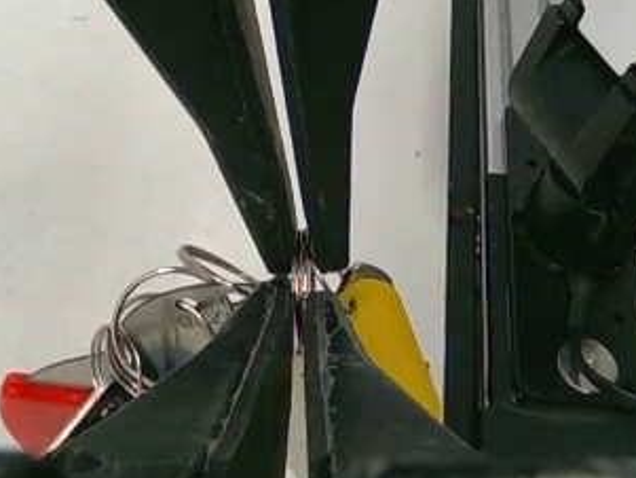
**Question:** Can you estimate how far point (x=588, y=337) is from the red key at (x=43, y=400) in inches? Roughly is fine.
**Answer:** 12 inches

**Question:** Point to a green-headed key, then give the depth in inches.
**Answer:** No green-headed key in view, so I can't say.

**Question:** Estimate the distance between the camera and point (x=590, y=96). (Unit: inches) Roughly is fine.
**Answer:** 14 inches

